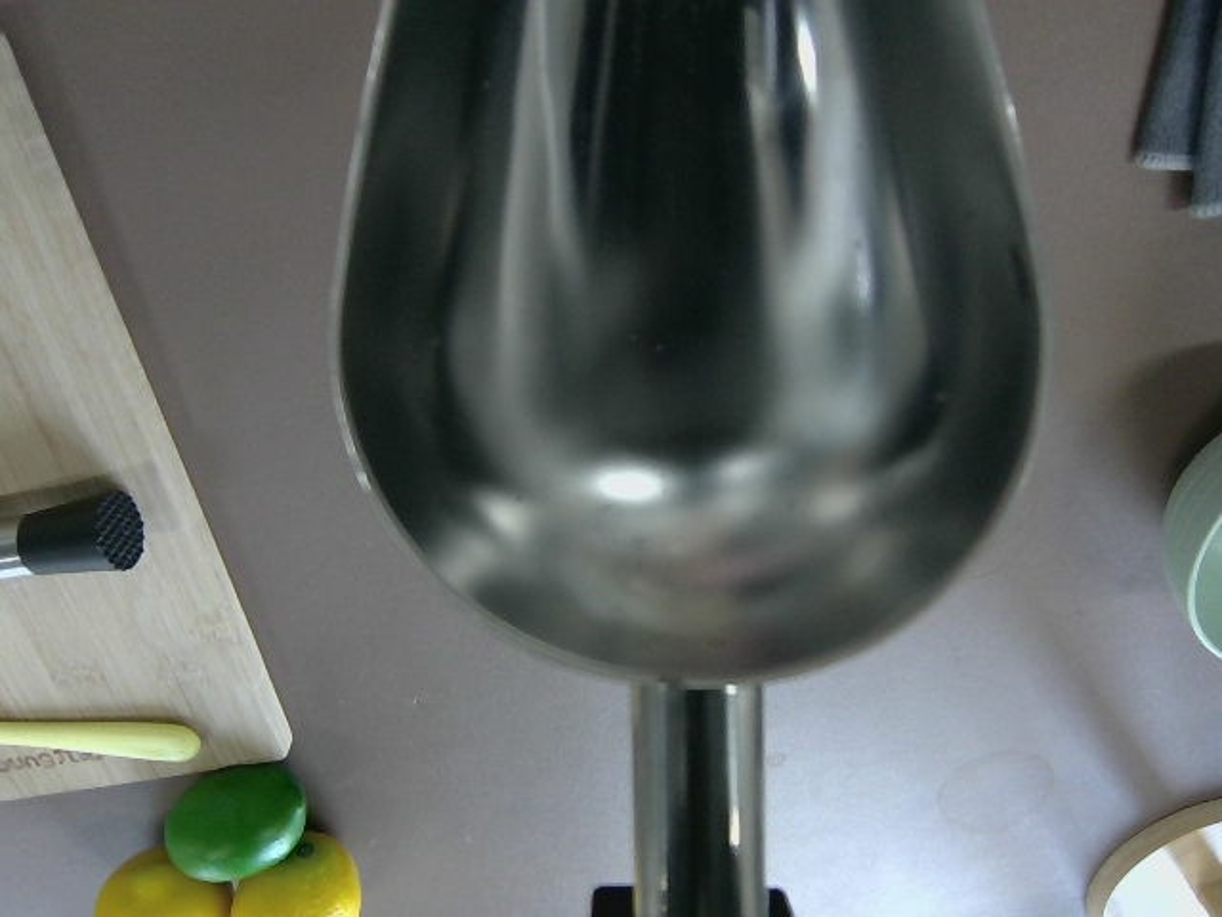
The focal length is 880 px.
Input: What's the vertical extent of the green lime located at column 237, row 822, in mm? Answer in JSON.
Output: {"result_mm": 52}
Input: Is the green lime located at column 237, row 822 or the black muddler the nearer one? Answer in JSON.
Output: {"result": "black muddler"}
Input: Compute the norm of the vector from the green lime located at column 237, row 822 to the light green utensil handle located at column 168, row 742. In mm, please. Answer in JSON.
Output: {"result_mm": 50}
